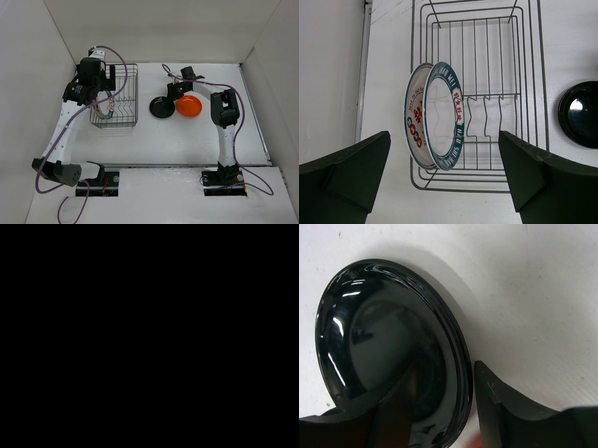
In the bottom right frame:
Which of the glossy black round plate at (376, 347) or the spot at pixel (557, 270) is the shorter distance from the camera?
The spot at pixel (557, 270)
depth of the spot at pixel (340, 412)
Approximately 0.075 m
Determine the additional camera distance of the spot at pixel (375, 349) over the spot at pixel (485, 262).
Approximately 0.044 m
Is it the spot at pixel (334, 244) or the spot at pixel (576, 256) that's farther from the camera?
The spot at pixel (334, 244)
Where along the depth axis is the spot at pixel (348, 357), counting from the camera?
Approximately 0.192 m
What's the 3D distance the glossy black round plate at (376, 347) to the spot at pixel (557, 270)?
Approximately 0.130 m
